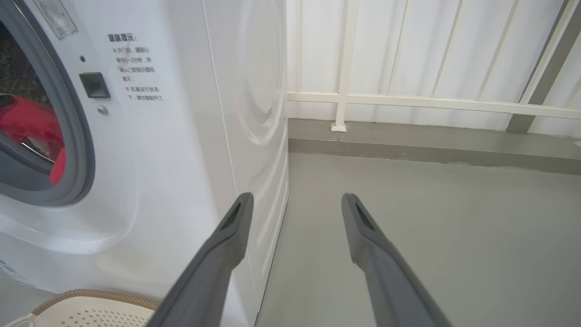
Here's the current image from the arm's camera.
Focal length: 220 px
Is point [315, 185] in excess of 50 cm from the lens?
(A) No (B) Yes
=> (B) Yes
In terms of distance to the camera, which is greater: point [309, 121] or the low kerb seen at [408, 136]?
(A) the low kerb seen at [408, 136] (B) point [309, 121]
=> (B) point [309, 121]
How far is point [131, 289] from where the picture was taken?
(A) 37.6 cm (B) 66.7 cm
=> (A) 37.6 cm
Which has the larger distance to the camera, point [476, 34] or point [328, 297]?
(A) point [476, 34] (B) point [328, 297]
=> (A) point [476, 34]
